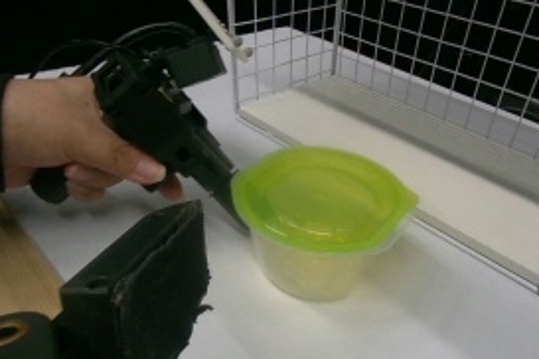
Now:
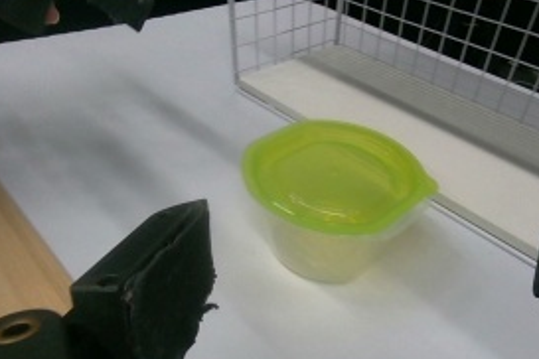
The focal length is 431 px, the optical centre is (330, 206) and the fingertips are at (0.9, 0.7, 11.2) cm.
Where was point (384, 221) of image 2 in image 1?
[371, 239]
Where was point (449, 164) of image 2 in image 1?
[439, 187]
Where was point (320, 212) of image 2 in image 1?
[308, 231]
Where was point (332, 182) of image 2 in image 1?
[322, 204]
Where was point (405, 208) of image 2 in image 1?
[390, 225]
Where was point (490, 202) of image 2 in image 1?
[478, 222]
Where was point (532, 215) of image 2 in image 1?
[519, 235]
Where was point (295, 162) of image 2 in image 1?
[288, 186]
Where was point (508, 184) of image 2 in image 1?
[496, 205]
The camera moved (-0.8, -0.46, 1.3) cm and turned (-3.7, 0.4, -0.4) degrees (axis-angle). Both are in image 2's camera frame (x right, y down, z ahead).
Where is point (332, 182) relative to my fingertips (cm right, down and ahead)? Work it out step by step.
Match in image 1: (322, 204)
Lens distortion: small
With the camera's turn undone = (322, 204) rotated by (3.7, -0.4, 0.4) degrees = (319, 176)
Parallax in x = 319 - 332 = -13 px
Pixels from centre = 319 - 330 = -11 px
Depth = (focal length × move right - pixels from centre × move ahead) / parallax = (431 × (-0.8) - (-11) × 1.3) / (-13) = (-344.8 - (-14.3)) / (-13) = -330.5 / (-13) = 25.4 cm
Right of the camera = (x - centre x) × depth / focal length = (332 - 330) × 25.4 / 431 = 0.1 cm
Down from the camera = (y - centre y) × depth / focal length = (182 - 206) × 25.4 / 431 = -1.4 cm
Offset = (right, down, depth) - fingertips = (0.1, -1.4, 25.4) - (0.9, 0.7, 11.2) = (-0.8, -2.1, 14.2) cm
If I closed now, would that point be between the fingertips? no
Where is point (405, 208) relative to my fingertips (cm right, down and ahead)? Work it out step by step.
Match in image 1: (390, 225)
Lens distortion: small
With the camera's turn undone = (390, 225) rotated by (3.7, -0.4, 0.4) degrees = (387, 198)
Parallax in x = 387 - 405 = -18 px
Pixels from centre = 387 - 330 = 57 px
Depth = (focal length × move right - pixels from centre × move ahead) / parallax = (431 × (-0.8) - 57 × 1.3) / (-18) = (-344.8 - 74.1) / (-18) = -418.9 / (-18) = 23.3 cm
Right of the camera = (x - centre x) × depth / focal length = (405 - 330) × 23.3 / 431 = 4.1 cm
Down from the camera = (y - centre y) × depth / focal length = (208 - 206) × 23.3 / 431 = 0.1 cm
Offset = (right, down, depth) - fingertips = (4.1, 0.1, 23.3) - (0.9, 0.7, 11.2) = (3.2, -0.6, 12.1) cm
If I closed now, would that point be between the fingertips? no
